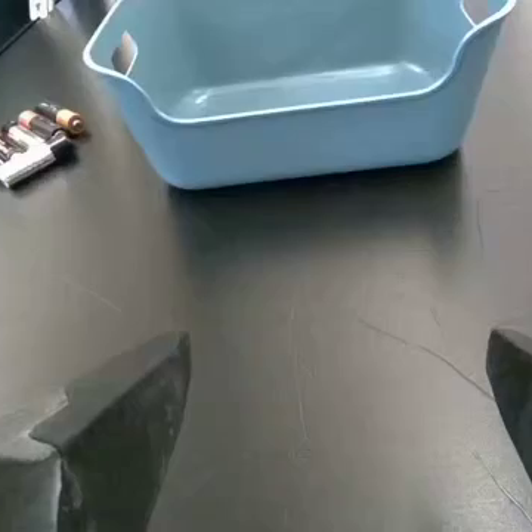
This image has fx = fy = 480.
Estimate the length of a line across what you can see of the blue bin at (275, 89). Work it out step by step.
Real size ≈ 17.7 cm
Opposite edges: (116, 94), (476, 94)
Size in the image = 476 - 116 = 360 px
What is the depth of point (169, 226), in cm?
26.3
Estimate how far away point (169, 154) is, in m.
0.25
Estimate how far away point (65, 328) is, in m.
0.22
